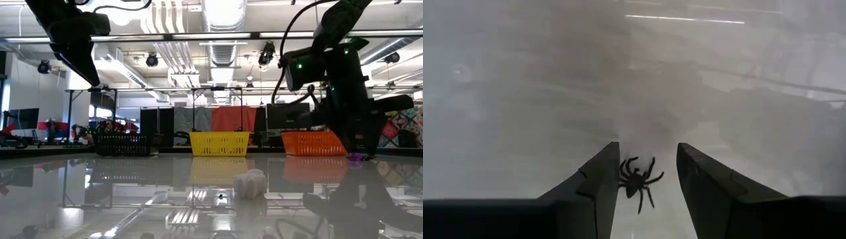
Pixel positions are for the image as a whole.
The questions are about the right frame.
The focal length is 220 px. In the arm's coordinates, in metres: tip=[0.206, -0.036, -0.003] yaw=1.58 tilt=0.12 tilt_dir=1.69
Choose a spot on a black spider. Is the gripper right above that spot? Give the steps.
Black spider: pixel (638, 178)
Where the gripper would land: (651, 150)
Error right in the image ≈ -0.007 m
Error up in the image ≈ -0.016 m
Image right, in the arm's axes = (cos(yaw), sin(yaw)) = (cos(1.58), sin(1.58)) = (-0.009, 1.000)
Image up, in the arm's axes = (-sin(yaw), cos(yaw)) = (-1.000, -0.009)
Move = error right × image right + error up × image up = -0.007 × (-0.009, 1.000) + (-0.016) × (-1.000, -0.009) = (0.016, -0.007) m
Target = tip + move = (0.206, -0.036) + (0.016, -0.007) = (0.222, -0.043) m
Distance to move = √(0.016² + (-0.007)²) = 0.017 m
Lined up (within 0.02 m)? 0.017 < 0.02, so yes
